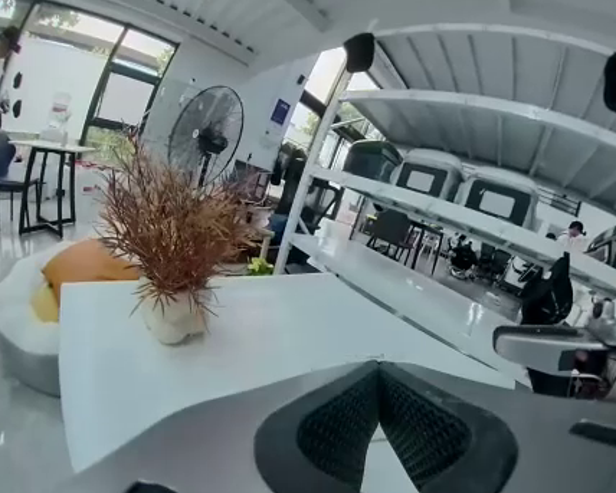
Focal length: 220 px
[request] For the log: distance between the spot at pixel 277,272 and the spot at pixel 361,143, in m?
[reply] 0.841
[request] Which is the more distant of the spot at pixel 277,272 and the spot at pixel 530,131?
[reply] spot at pixel 277,272
[request] Find the distance between the spot at pixel 171,227 and the camera. (in m)
[reply] 0.239
[request] does the spot at pixel 336,319 sit further than 0.9 m away from the lens
Answer yes or no.
[reply] no
[request] camera distance: the spot at pixel 531,193 less than the spot at pixel 361,143? Answer yes or no.
[reply] yes
